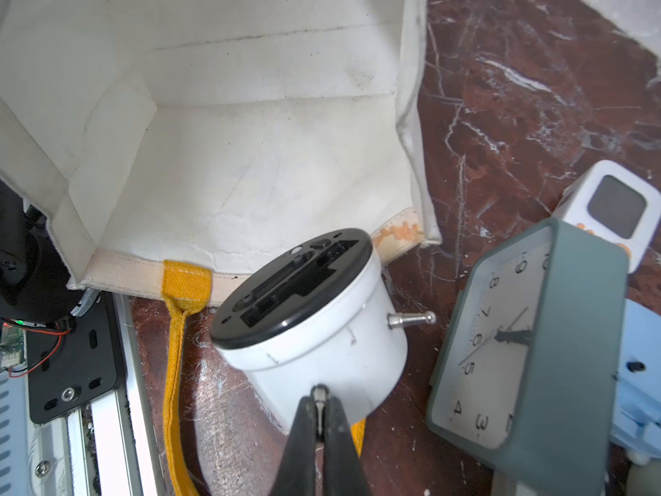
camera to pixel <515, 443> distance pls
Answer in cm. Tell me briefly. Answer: The z-distance from the camera to pixel <515, 443> is 13.4 cm.
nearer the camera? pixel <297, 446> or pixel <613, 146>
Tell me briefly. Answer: Measured from the camera, the closer of pixel <297, 446> and pixel <613, 146> is pixel <297, 446>.
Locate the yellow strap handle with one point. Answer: <175, 365>
